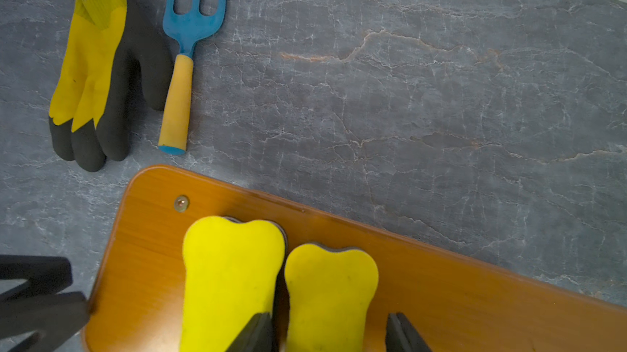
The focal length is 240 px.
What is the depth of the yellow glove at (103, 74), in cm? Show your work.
Physical span ≈ 12.2 cm
Endpoints: (62, 67), (168, 86)
Apparent span = √((168 - 62)² + (86 - 67)²) = 108 px
Distance from the camera = focal length × physical span / apparent span = 240 × 12.2 / 108 = 27.1 cm
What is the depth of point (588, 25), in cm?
27.4
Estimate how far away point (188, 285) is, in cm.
10.0
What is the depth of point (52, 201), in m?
0.273
